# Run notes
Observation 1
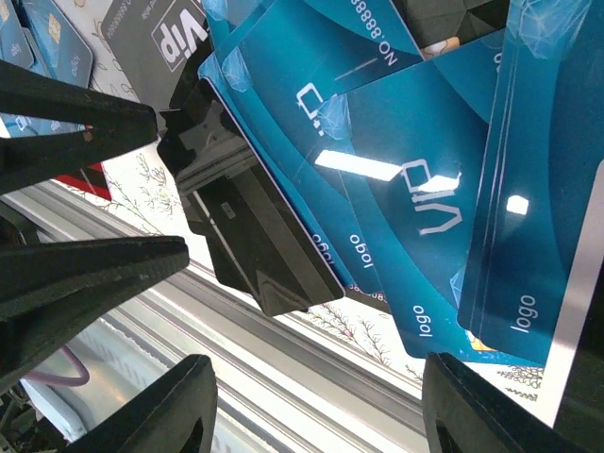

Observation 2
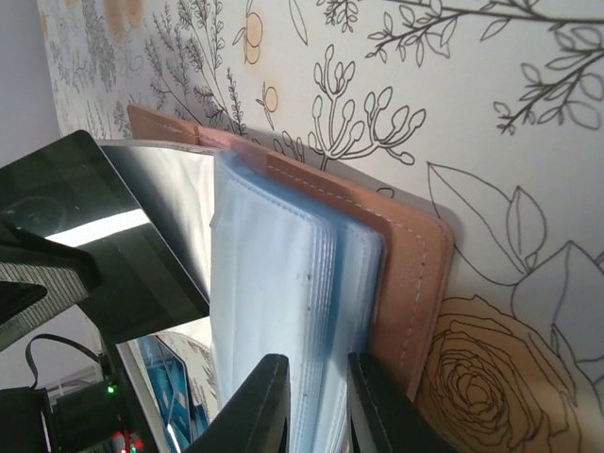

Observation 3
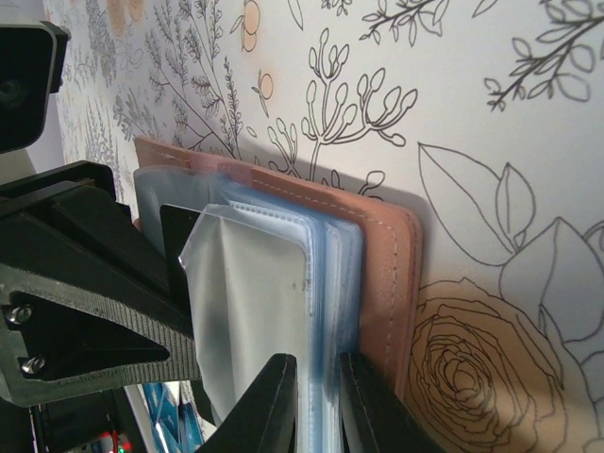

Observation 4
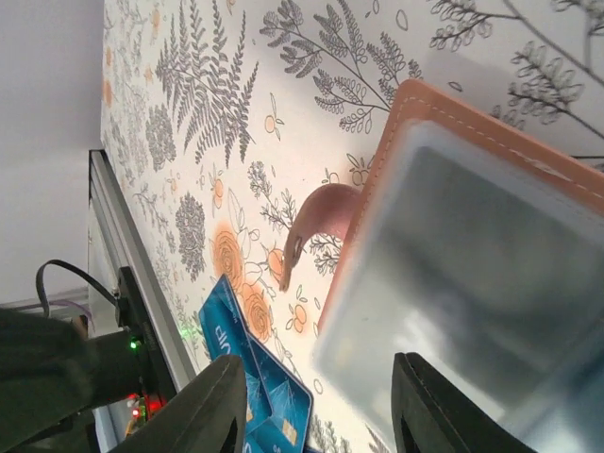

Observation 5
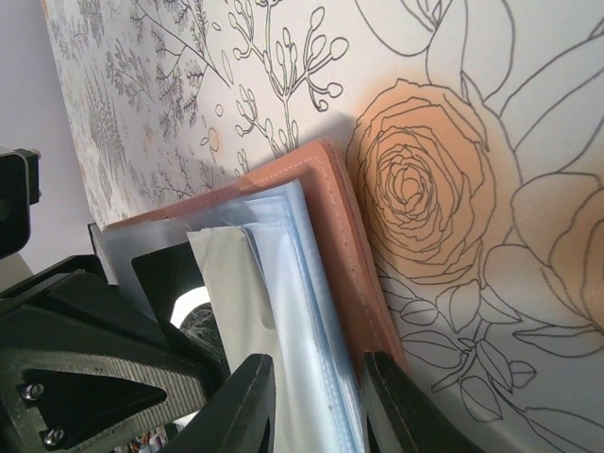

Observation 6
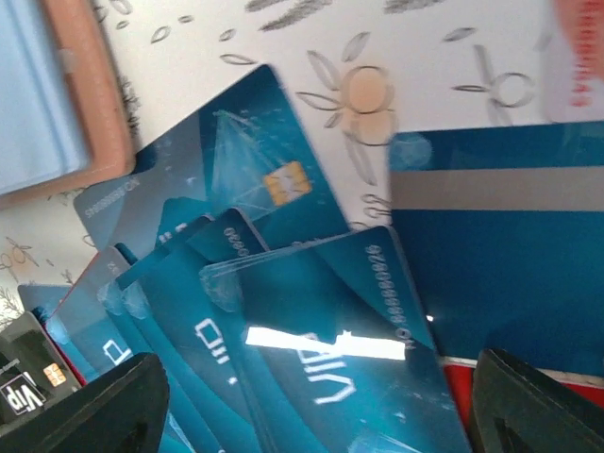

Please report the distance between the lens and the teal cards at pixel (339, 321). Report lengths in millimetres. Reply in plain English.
Somewhere near 104 millimetres.
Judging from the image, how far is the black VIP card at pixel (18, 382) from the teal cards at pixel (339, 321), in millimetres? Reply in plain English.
About 158 millimetres.
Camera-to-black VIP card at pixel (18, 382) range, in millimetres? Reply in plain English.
Roughly 178 millimetres.
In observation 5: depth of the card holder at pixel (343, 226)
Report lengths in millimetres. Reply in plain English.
Roughly 89 millimetres.
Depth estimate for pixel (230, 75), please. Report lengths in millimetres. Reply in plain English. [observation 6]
The camera is 101 millimetres from pixel (230, 75).
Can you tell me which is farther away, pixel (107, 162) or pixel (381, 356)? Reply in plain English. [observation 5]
Pixel (107, 162) is more distant.
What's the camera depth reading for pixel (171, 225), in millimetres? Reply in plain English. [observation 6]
I'd estimate 121 millimetres.
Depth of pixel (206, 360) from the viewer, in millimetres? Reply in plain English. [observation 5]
The depth is 146 millimetres.
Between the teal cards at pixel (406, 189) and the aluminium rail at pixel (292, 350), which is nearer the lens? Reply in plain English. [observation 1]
The teal cards, it seems.
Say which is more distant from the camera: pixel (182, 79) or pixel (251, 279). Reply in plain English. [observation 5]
Pixel (182, 79), by depth.
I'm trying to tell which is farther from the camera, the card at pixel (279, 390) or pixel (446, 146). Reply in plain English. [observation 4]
The card at pixel (279, 390) is further.
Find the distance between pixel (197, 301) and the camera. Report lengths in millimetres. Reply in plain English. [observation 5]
Looks like 136 millimetres.
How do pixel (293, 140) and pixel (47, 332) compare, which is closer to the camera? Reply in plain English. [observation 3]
The closer one is pixel (293, 140).
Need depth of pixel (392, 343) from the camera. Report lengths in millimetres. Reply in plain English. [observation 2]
About 86 millimetres from the camera.
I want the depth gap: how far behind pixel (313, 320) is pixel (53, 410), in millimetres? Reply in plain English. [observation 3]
Just about 313 millimetres.
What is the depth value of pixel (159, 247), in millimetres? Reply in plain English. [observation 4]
That's 354 millimetres.
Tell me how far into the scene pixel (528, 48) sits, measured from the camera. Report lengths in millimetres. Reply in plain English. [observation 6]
It's roughly 74 millimetres from the lens.
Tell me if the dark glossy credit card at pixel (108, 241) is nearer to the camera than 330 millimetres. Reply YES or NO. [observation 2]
YES
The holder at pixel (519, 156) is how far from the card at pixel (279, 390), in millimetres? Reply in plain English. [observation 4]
Around 158 millimetres.
